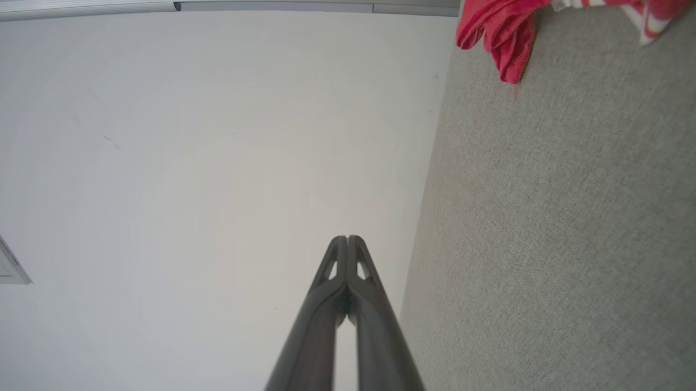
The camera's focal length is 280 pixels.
Distance from the point at x=458, y=200 to the garment near x=508, y=33?
6.1 in.
Find the distance between the point at x=482, y=47 and the point at x=351, y=117.
13.2 in.
Which of the garment near x=508, y=33 and the point at x=67, y=39 is at the front, depth-wise?
The garment near x=508, y=33.
